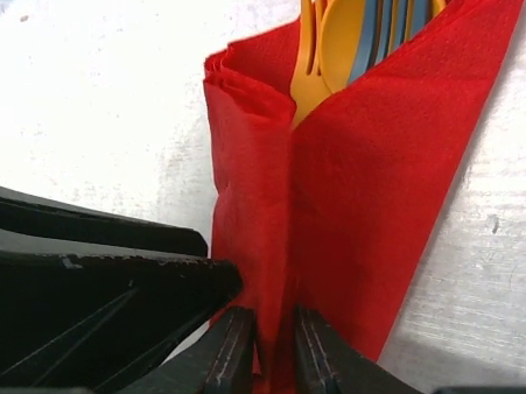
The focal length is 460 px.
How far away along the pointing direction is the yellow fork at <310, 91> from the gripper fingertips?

Approx. 6.2 cm

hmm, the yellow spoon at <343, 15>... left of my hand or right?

Right

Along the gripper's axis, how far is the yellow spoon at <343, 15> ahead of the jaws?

Approx. 6.7 cm

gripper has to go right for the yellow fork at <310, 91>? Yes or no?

Yes

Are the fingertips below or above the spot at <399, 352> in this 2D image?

Above

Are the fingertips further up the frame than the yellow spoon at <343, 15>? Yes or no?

No

